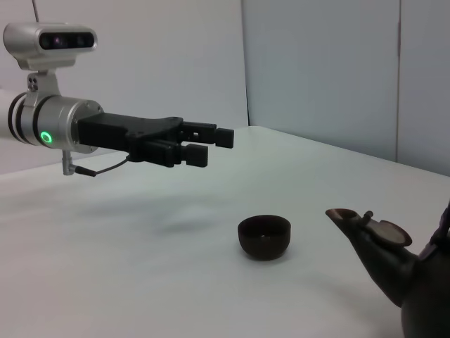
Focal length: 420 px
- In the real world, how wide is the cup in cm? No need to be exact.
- About 5cm
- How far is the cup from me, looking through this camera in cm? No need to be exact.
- About 39cm
